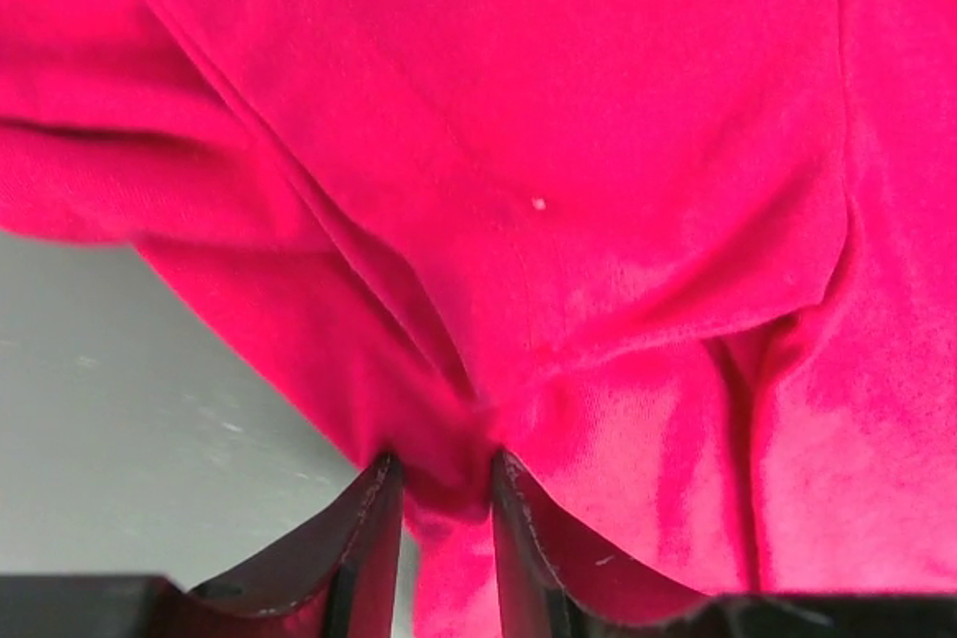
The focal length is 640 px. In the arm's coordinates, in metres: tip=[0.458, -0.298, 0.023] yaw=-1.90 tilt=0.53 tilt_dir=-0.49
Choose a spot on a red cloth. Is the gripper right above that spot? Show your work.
Red cloth: at (619, 232)
Where the gripper would land: (443, 463)
Gap right in the picture ≈ 0.037 m
Gap up in the picture ≈ 0.053 m
Picture right, in the arm's axes = (cos(yaw), sin(yaw)) = (cos(-1.90), sin(-1.90)) = (-0.323, -0.946)
Picture up, in the arm's axes = (-sin(yaw), cos(yaw)) = (0.946, -0.323)
Move = gap right * picture right + gap up * picture up = 0.037 * (-0.323, -0.946) + 0.053 * (0.946, -0.323) = (0.038, -0.052) m
New position = tip + move = (0.458, -0.298) + (0.038, -0.052) = (0.496, -0.350) m
Distance to move = sqrt(0.038^2 + (-0.052)^2) = 0.064 m
Lined up (within 0.02 m)? 0.064 >= 0.02, so no
